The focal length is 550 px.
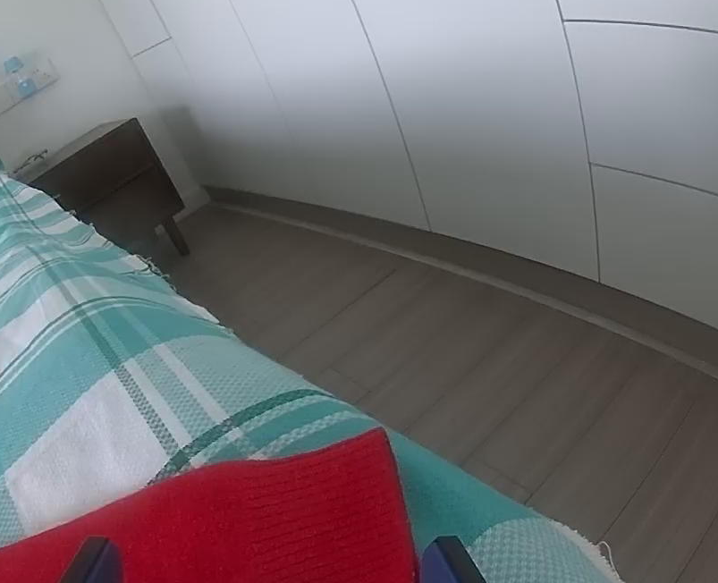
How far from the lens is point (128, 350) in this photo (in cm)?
26.0

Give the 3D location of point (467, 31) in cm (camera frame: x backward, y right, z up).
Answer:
(-78.3, 17.8, 40.7)

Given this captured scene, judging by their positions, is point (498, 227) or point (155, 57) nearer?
point (498, 227)

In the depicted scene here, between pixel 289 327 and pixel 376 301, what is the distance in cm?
19.6

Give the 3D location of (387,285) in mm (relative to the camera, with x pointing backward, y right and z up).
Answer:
(-1188, 61, 13)

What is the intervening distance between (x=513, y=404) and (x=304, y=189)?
2.744 feet

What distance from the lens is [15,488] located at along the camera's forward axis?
21.2 cm

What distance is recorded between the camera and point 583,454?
719 mm

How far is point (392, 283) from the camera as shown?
1.190 metres

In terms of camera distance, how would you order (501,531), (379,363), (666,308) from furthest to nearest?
(379,363) → (666,308) → (501,531)

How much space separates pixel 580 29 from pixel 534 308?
0.522 metres

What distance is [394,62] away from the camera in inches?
36.87

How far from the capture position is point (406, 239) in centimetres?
124.4

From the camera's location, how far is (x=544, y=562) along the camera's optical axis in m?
0.144

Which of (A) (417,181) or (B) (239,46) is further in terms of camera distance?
(B) (239,46)

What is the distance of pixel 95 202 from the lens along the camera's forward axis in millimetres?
1410

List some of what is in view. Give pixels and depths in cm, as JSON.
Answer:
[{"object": "red knitted garment", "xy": [244, 577], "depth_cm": 14.8}]

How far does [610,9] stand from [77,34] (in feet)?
5.451
